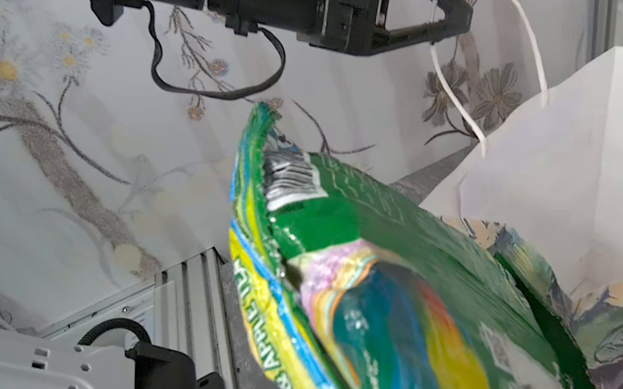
The actual distance between point (301, 378) and point (206, 81) is close to 56.3 cm.
Straight-line distance, point (91, 374) to point (481, 81): 63.0 cm.
The estimated distance from point (483, 65) to point (134, 111) is 50.9 cm.
Of point (301, 378) and point (481, 81), the more remote from the camera is point (481, 81).
